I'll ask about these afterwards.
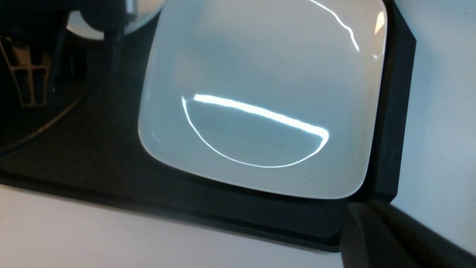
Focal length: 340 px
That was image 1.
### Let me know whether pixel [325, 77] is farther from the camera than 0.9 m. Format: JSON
{"estimate": false}

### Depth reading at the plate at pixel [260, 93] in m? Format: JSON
{"estimate_m": 0.362}

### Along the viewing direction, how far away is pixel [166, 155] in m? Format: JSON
{"estimate_m": 0.327}

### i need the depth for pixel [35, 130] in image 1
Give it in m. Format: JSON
{"estimate_m": 0.324}

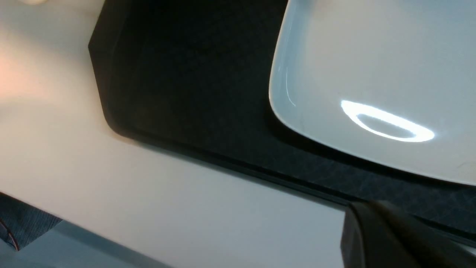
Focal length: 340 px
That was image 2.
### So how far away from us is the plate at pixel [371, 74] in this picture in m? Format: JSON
{"estimate_m": 0.317}

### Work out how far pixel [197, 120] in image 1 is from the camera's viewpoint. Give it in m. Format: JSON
{"estimate_m": 0.348}

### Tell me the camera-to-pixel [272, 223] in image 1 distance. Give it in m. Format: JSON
{"estimate_m": 0.347}

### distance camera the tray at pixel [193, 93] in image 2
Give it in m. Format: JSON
{"estimate_m": 0.324}

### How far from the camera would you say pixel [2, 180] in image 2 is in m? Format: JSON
{"estimate_m": 0.327}

